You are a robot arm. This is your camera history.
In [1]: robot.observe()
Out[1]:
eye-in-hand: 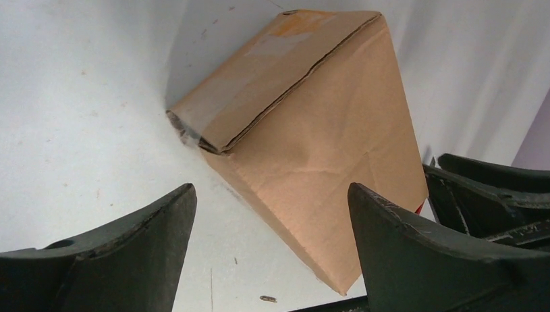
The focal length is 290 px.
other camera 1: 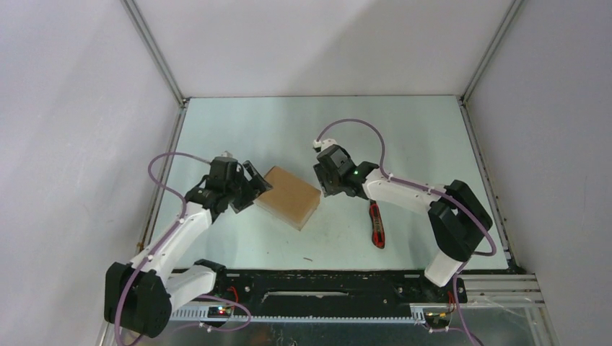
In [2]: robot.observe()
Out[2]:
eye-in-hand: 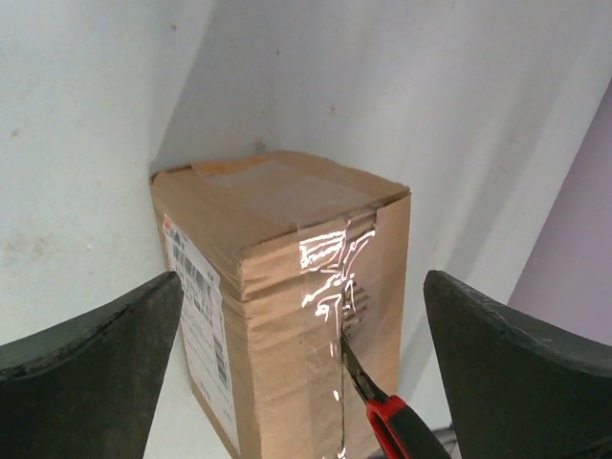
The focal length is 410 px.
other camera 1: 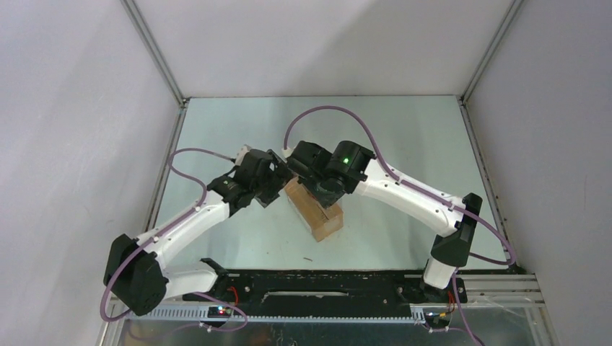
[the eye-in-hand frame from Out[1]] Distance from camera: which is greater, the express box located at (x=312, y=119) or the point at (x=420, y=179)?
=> The point at (x=420, y=179).
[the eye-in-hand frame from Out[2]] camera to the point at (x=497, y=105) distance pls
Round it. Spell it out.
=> Forty-eight centimetres.
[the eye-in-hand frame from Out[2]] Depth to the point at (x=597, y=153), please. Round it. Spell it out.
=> Seventy-two centimetres.
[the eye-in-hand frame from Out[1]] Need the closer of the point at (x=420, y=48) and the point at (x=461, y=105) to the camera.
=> The point at (x=420, y=48).
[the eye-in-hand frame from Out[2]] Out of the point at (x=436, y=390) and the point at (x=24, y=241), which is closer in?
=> The point at (x=24, y=241).
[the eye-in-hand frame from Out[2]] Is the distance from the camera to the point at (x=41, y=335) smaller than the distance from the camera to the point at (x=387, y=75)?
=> Yep.
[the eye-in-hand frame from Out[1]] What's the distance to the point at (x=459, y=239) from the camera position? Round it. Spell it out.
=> Eight centimetres.
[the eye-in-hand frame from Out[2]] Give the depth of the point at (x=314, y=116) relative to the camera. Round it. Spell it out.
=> Thirty-one centimetres.
